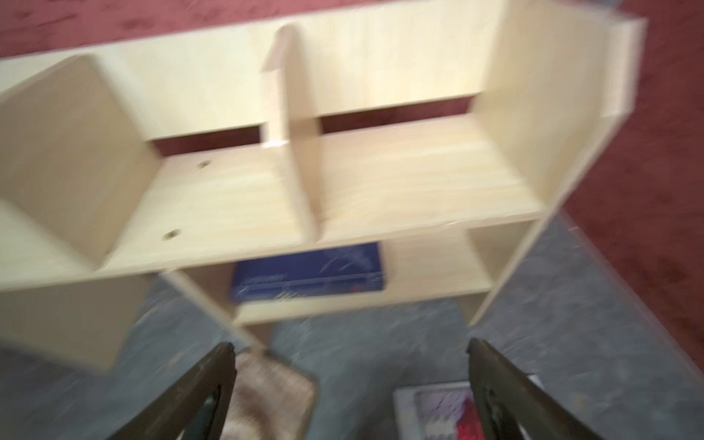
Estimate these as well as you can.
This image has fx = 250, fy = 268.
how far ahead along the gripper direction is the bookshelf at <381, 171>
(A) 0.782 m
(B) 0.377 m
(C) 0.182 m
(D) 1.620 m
C
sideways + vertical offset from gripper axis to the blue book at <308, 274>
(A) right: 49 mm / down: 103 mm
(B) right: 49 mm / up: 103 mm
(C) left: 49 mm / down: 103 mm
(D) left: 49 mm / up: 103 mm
C
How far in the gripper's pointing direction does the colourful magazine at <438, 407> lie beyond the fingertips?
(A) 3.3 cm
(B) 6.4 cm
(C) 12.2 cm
C
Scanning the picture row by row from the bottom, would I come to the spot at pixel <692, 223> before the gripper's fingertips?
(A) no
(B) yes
A
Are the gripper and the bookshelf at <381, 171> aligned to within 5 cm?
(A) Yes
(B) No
A
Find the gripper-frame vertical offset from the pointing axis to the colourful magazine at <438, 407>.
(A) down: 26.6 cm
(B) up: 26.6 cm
A
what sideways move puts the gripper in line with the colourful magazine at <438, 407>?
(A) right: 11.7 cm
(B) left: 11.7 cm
A
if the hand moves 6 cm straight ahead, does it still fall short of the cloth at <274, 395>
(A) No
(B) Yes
B
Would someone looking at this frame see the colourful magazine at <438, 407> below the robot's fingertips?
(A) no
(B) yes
B
